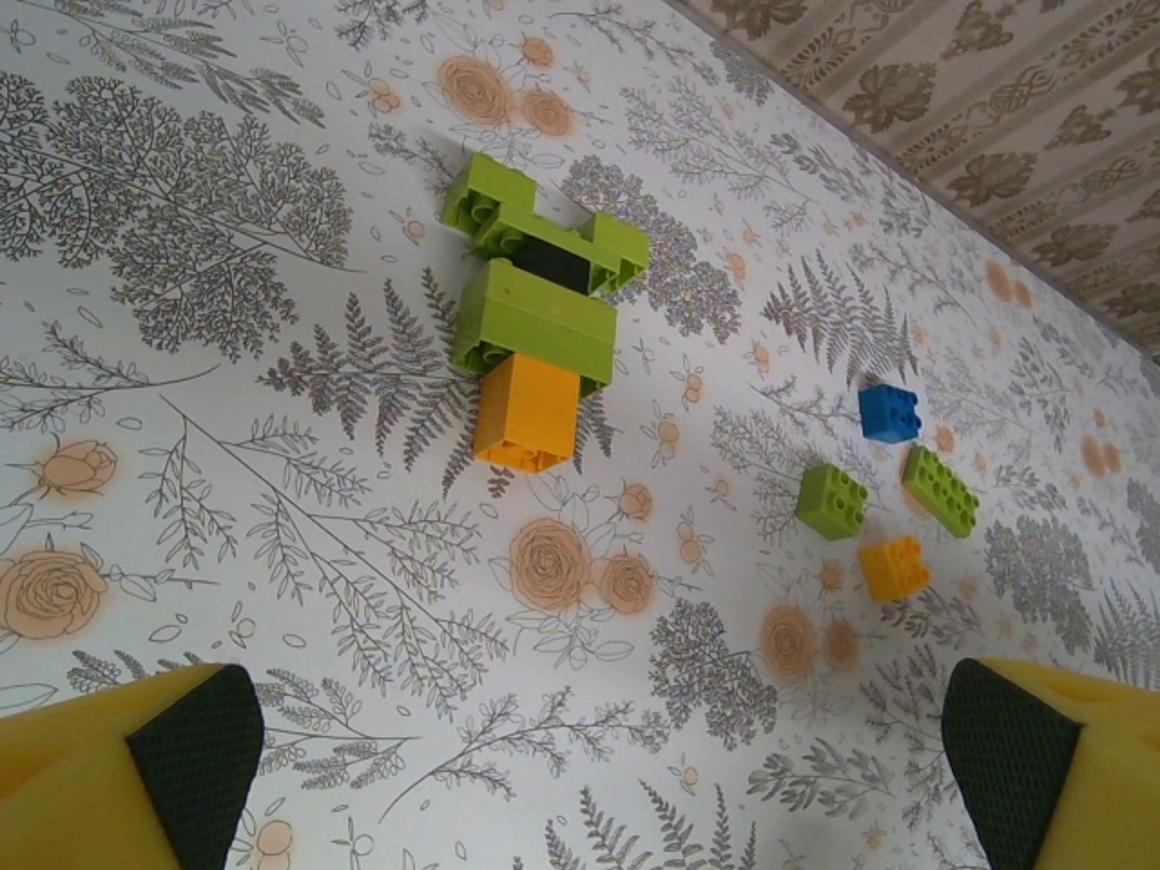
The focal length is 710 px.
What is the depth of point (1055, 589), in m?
0.535
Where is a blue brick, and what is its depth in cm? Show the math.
Pixel: (892, 421)
Endpoints: (889, 386), (889, 443)
Apparent size = 443 - 386 = 57 px
Actual size ≈ 3.6 cm
Distance from the camera = focal length · actual size / apparent size = 710 · 3.6 / 57 = 44.8 cm
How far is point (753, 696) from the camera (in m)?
0.349
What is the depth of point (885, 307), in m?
0.510
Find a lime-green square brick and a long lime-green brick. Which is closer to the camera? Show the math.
Lime-green square brick: at (831, 499), depth ≈ 38.7 cm
Long lime-green brick: at (517, 312), depth ≈ 29.4 cm
Comparison: 29.4 < 38.7
Answer: long lime-green brick
